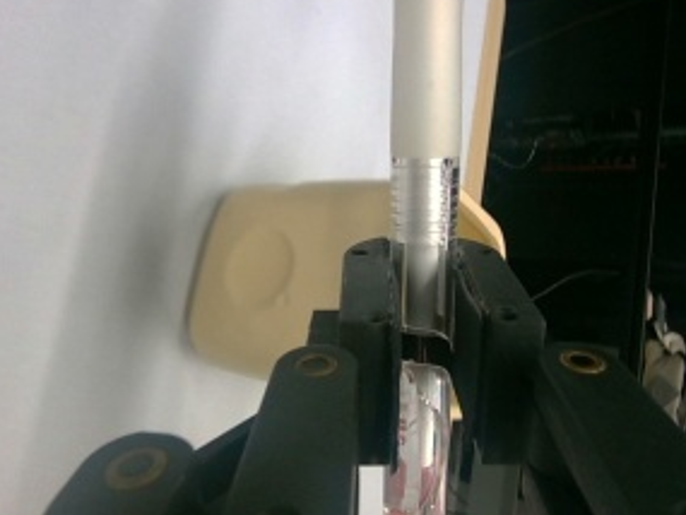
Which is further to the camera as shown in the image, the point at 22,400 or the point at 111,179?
the point at 111,179

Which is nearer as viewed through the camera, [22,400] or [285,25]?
[22,400]

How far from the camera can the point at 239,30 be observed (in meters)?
0.241

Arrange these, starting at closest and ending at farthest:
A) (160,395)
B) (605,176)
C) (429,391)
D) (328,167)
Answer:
(429,391)
(160,395)
(328,167)
(605,176)

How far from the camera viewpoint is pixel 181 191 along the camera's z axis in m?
0.220

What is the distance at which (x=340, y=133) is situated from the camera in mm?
308

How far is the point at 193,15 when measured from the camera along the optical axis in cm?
22.0

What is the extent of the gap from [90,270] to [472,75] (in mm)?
386

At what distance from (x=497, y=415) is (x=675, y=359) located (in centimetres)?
169.5

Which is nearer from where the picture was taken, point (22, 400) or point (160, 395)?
point (22, 400)

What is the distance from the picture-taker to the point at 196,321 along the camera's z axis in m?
0.219

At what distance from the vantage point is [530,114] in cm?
180.2

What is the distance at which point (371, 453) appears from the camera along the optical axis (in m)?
0.079

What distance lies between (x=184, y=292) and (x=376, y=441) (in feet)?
0.529

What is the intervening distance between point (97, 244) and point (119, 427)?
70 mm

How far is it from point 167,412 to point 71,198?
94mm

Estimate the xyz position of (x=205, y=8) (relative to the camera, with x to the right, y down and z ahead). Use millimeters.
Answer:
(-58, -107, 225)

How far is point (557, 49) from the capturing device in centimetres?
172.5

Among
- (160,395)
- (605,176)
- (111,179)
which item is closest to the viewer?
(111,179)

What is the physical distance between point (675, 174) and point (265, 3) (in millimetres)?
1955

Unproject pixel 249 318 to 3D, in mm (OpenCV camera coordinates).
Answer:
(-35, 23, 199)

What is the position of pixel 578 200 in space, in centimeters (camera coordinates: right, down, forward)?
(87.6, -21.0, 189.5)

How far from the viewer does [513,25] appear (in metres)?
1.791
